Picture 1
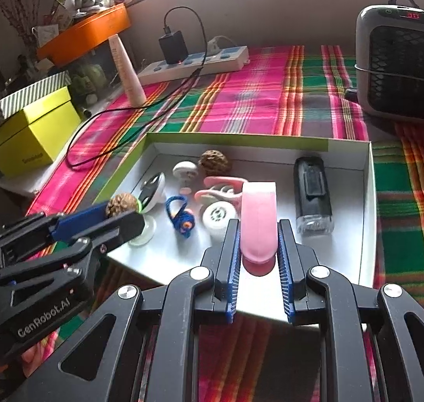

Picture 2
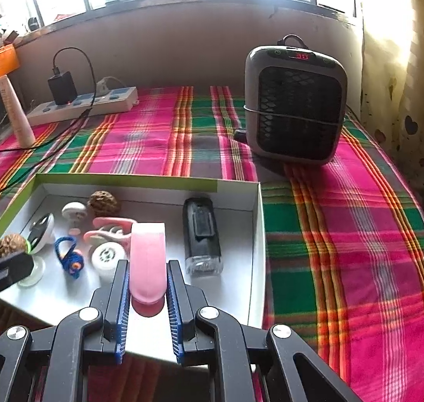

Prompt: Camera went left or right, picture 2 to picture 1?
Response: left

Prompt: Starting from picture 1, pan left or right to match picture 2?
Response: right

